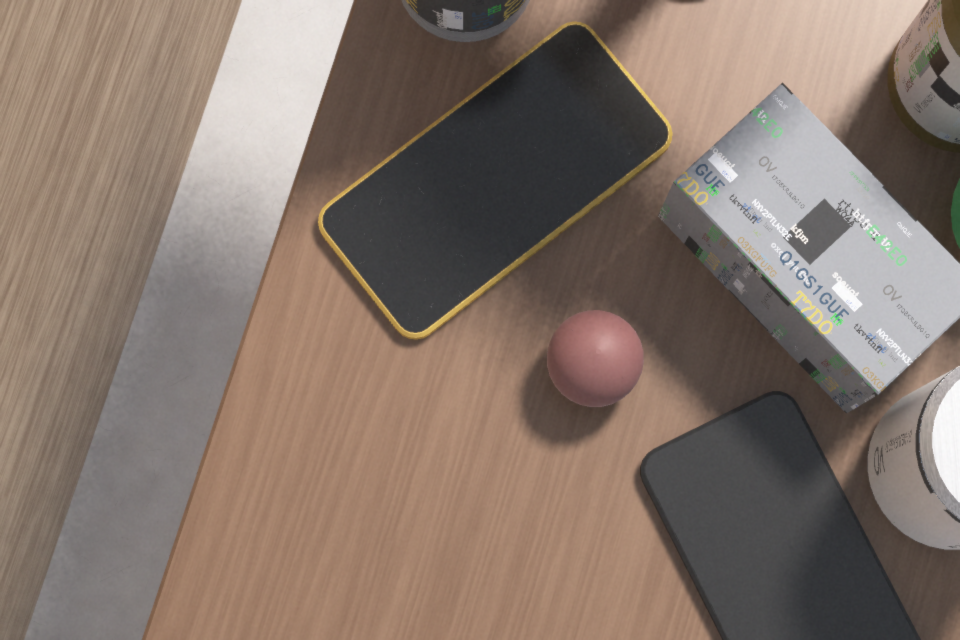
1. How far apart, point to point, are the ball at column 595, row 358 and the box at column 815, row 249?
Approx. 10.4 centimeters
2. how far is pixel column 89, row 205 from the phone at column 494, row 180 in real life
Approx. 69.3 centimeters
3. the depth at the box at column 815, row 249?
Approx. 82.0 centimeters
